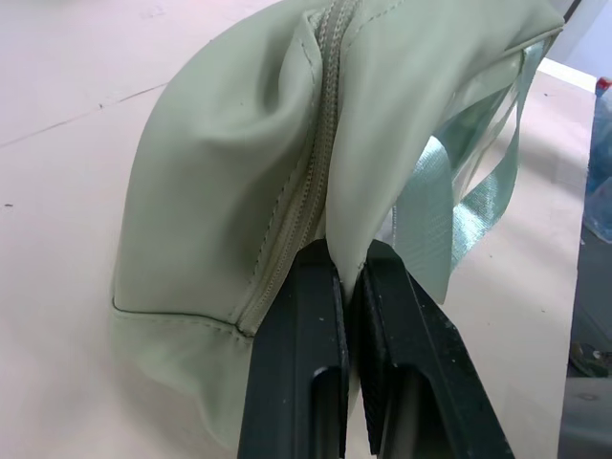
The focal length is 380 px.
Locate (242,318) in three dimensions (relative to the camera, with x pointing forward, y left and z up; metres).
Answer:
(0.110, 0.019, -0.026)

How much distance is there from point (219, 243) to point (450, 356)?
0.063m

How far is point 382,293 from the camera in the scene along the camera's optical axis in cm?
6.7

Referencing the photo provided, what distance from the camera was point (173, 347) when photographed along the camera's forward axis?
0.122 metres

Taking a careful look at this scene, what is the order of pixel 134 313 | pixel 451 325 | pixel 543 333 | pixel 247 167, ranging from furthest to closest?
pixel 543 333, pixel 134 313, pixel 247 167, pixel 451 325

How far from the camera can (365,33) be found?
8.1 centimetres

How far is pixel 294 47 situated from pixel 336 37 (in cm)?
1.0

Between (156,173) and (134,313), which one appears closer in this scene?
(156,173)

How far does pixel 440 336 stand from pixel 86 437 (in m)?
0.151

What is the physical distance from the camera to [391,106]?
7.6cm

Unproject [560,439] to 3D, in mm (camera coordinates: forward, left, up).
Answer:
(214, -145, -120)

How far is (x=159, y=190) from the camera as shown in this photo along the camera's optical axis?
9.3 centimetres

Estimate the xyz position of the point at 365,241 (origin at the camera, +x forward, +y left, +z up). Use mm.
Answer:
(74, -12, -2)

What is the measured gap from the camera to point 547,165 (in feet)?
1.274

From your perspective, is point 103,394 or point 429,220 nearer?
point 429,220

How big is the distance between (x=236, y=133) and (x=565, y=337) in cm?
24.8

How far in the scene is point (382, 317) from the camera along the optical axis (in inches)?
2.51

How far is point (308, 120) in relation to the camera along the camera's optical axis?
0.086m

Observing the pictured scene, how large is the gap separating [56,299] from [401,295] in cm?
18.5

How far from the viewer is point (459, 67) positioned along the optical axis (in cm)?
8.4

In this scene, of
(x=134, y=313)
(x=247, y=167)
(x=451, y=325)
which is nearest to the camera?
(x=451, y=325)

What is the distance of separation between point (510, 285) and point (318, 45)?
232 millimetres
